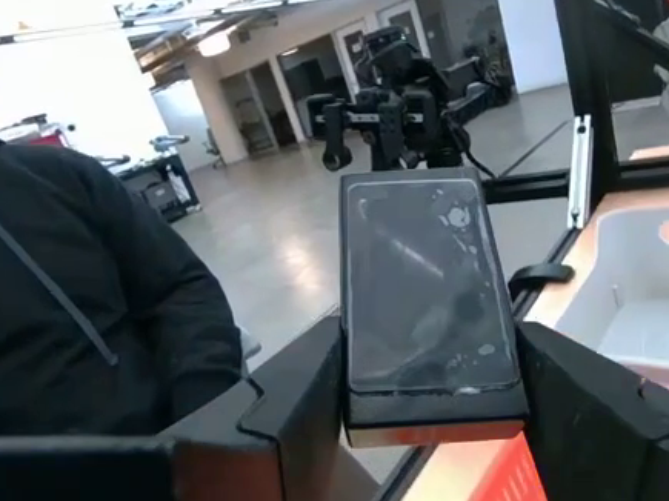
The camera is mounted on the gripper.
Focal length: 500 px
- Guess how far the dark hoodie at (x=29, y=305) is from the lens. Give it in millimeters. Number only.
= 613
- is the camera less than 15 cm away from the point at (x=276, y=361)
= yes
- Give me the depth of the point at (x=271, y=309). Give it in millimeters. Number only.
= 2922
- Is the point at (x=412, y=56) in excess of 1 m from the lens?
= no
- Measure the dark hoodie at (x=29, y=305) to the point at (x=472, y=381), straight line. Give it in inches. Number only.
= 25.6
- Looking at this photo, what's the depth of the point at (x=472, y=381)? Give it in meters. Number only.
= 0.088
